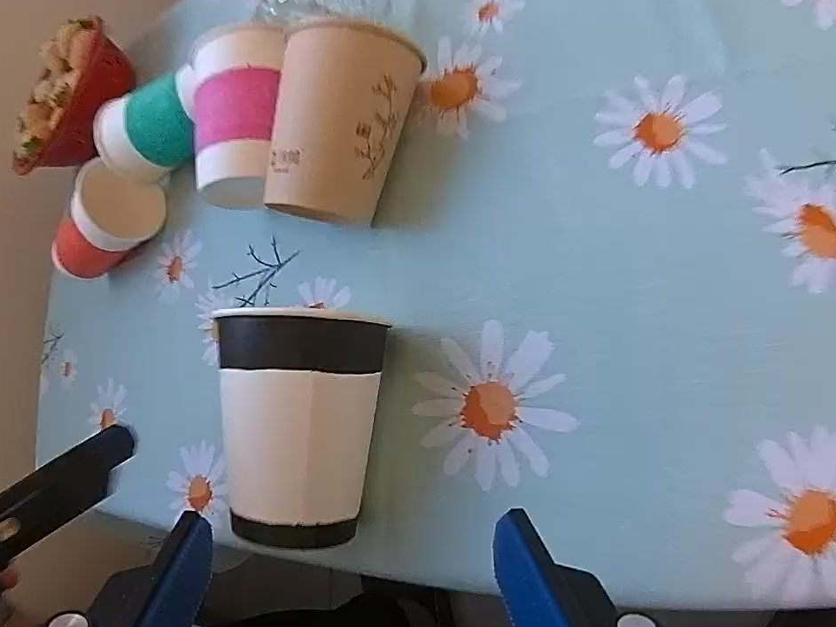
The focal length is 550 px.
The black-and-white paper cup is approximately 5.9 centimeters in width.
Looking through the camera, the black-and-white paper cup is about 19.5 centimeters away.
At full length, the black-and-white paper cup measures close to 9.3 centimeters.
